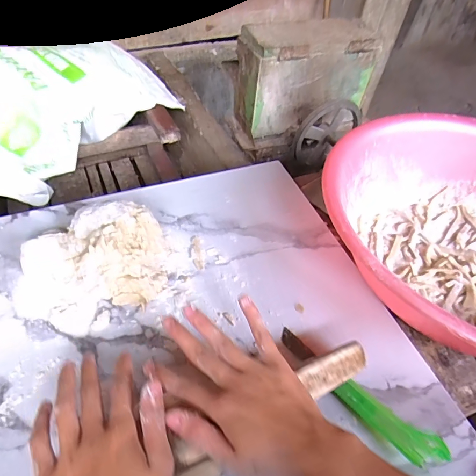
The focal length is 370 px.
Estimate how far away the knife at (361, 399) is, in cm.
38.1
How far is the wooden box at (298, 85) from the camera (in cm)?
98.4
